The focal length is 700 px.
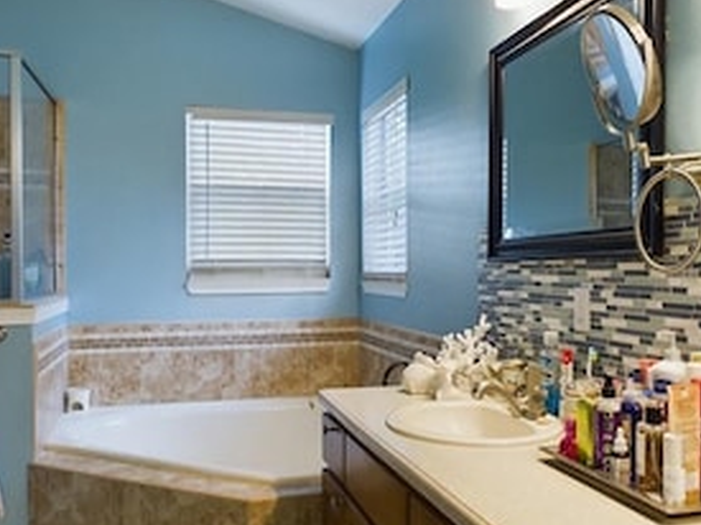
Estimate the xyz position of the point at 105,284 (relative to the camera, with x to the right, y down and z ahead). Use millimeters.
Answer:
(-1202, 96, 3605)

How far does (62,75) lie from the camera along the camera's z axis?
3.55m

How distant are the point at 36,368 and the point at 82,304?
794 mm

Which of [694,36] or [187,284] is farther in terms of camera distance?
[187,284]

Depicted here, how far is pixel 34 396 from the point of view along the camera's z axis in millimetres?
2783

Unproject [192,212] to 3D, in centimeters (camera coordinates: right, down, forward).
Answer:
(-80, -27, 370)

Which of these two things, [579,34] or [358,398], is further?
[358,398]

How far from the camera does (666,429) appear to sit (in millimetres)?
1072

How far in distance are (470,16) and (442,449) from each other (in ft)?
5.15

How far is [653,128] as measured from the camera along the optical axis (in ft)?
4.68

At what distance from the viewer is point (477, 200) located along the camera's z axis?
92.1 inches

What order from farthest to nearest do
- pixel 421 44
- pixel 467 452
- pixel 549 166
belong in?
1. pixel 421 44
2. pixel 549 166
3. pixel 467 452

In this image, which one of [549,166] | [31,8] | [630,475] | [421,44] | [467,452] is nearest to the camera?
[630,475]

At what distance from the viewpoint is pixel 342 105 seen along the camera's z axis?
381 cm

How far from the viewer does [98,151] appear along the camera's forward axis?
359cm

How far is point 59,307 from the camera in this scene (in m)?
3.27

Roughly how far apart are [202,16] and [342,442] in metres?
2.57

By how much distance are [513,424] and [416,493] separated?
49cm

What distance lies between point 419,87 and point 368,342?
140cm

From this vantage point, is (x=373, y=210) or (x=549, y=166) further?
(x=373, y=210)

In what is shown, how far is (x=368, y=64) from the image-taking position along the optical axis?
11.9ft

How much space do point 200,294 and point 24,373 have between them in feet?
3.46

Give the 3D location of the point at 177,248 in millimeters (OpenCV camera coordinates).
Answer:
(-873, -84, 3678)
